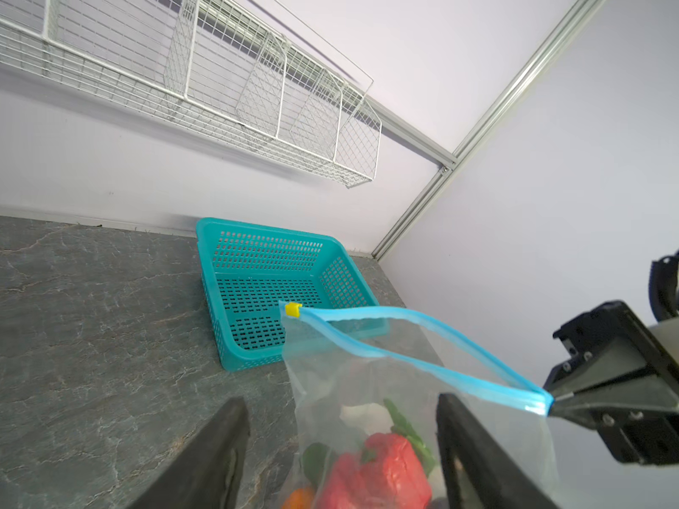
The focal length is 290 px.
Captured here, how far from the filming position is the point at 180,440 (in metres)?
0.363

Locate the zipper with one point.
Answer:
(365,313)

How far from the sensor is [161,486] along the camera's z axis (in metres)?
0.061

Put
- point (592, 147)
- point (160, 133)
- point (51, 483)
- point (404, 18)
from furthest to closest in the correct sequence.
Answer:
point (592, 147), point (404, 18), point (160, 133), point (51, 483)

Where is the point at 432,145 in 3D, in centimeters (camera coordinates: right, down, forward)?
(24.8, -27.3, 76.6)

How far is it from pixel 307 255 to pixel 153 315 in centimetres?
33.7

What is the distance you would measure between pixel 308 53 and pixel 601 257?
737 mm

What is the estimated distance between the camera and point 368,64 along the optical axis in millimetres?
544

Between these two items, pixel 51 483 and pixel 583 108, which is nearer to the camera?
pixel 51 483

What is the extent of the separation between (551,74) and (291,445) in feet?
3.256

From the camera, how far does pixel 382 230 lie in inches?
39.45

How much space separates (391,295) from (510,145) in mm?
523

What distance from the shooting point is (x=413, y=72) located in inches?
23.82

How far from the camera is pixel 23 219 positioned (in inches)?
16.91

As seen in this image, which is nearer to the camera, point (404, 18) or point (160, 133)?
point (160, 133)

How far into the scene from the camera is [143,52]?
38.8cm

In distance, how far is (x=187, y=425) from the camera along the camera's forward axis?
377mm

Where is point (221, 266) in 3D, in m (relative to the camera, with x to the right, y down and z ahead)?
(-0.234, 0.022, 0.567)
